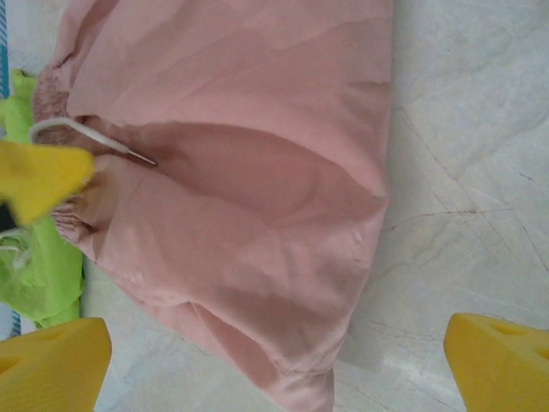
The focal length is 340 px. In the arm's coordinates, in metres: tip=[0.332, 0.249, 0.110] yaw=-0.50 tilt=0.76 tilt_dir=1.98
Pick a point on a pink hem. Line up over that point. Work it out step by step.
Pink hem: pixel (257, 215)
Spot straight below the gripper: (366, 286)
Gap right in the image ≈ -0.043 m
Gap up in the image ≈ 0.030 m
Image right, in the arm's axes = (cos(yaw), sin(yaw)) = (cos(-0.50), sin(-0.50)) = (0.878, -0.479)
Image up, in the arm's axes = (-sin(yaw), cos(yaw)) = (0.479, 0.878)
Move = gap right × image right + gap up × image up = -0.043 × (0.878, -0.479) + 0.030 × (0.479, 0.878) = (-0.023, 0.047) m
New position = tip + move = (0.332, 0.249) + (-0.023, 0.047) = (0.309, 0.296) m
Distance to move = √((-0.023)² + 0.047²) = 0.052 m
Lined up before moving (within 0.02 m)? 0.052 ≥ 0.02, so no
